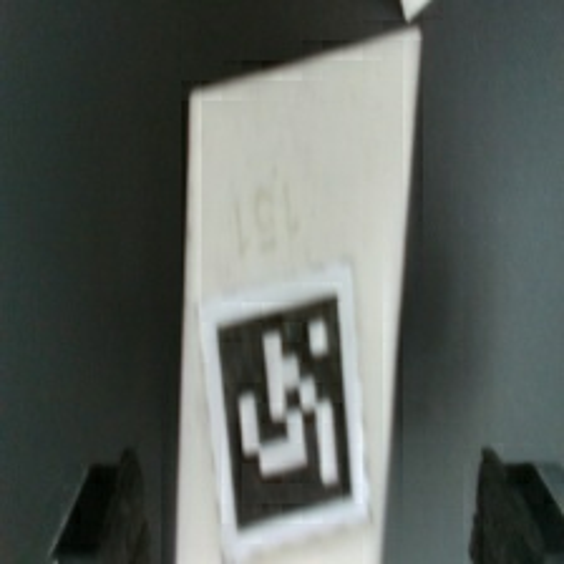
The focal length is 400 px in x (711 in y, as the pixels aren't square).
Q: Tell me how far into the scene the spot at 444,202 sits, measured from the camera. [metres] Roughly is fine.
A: 0.10
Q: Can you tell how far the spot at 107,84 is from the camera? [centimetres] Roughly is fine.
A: 9
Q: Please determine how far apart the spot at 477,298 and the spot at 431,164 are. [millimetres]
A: 23
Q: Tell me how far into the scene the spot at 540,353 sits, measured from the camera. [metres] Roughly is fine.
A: 0.11
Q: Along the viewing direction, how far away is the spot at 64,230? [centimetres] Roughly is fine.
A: 10
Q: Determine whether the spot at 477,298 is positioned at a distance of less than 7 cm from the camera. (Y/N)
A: N
